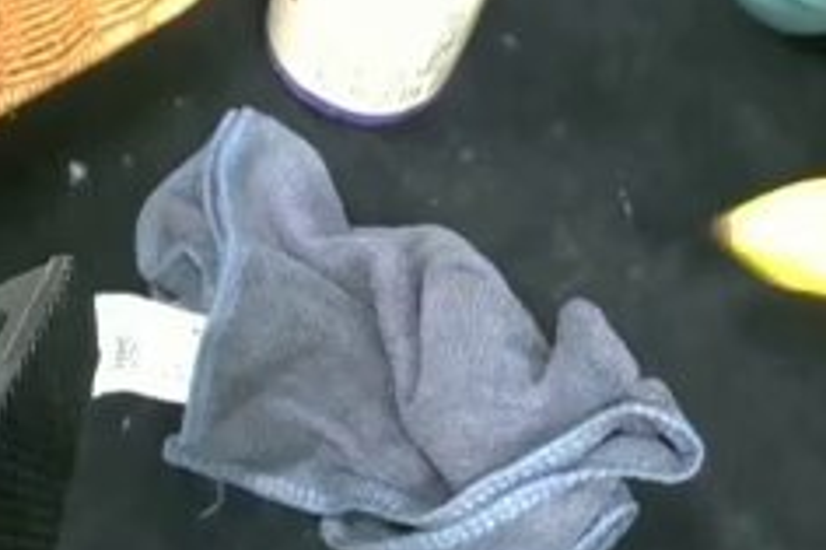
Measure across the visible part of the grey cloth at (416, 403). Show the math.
Actual span ≈ 15.5 cm
Opposite edges: (139, 243), (627, 525)
Apparent span = sqrt((627 - 139)^2 + (525 - 243)^2) = 564 px
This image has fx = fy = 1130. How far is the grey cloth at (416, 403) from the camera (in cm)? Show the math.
Depth = focal length * actual span / apparent span = 1130 * 15.5 / 564 = 31.1 cm
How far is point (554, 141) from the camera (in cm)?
38.4
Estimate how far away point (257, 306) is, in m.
0.28
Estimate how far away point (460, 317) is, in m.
0.28
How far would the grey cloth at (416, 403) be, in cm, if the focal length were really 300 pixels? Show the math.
Depth = focal length * actual span / apparent span = 300 * 15.5 / 564 = 8.2 cm
